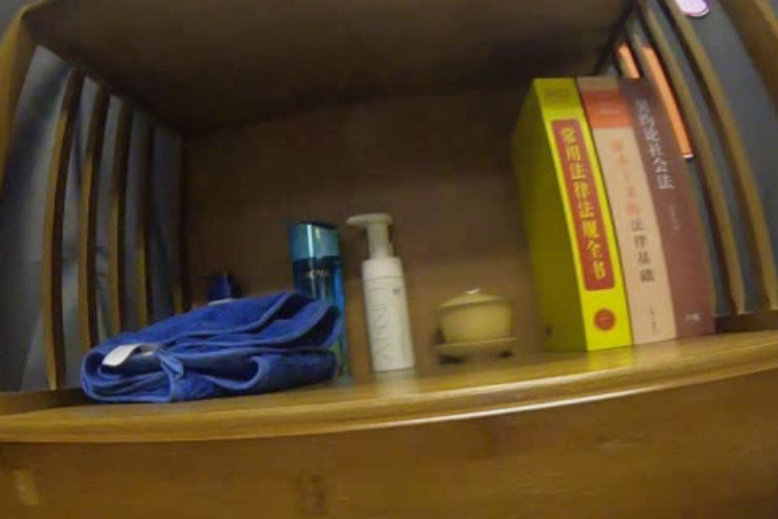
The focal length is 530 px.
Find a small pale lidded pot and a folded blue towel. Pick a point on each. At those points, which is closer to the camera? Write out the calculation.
Small pale lidded pot: pixel (474, 320), depth ≈ 50.8 cm
Folded blue towel: pixel (214, 347), depth ≈ 33.8 cm
Compare the depths: 33.8 < 50.8
Closer to the camera: folded blue towel
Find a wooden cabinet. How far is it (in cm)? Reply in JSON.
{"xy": [415, 492], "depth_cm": 21.8}
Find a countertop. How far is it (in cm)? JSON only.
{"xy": [415, 392], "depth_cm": 23.6}
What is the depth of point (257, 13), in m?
0.389
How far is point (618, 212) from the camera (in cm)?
41.1
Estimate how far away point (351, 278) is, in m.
0.585
